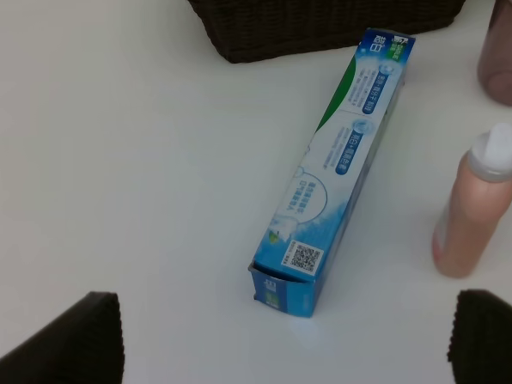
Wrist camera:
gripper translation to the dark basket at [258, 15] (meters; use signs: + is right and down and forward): -0.015, -0.031, +0.366
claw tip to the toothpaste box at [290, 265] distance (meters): 0.189
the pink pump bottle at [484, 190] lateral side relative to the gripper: right
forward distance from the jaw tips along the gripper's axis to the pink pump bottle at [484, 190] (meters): 0.165
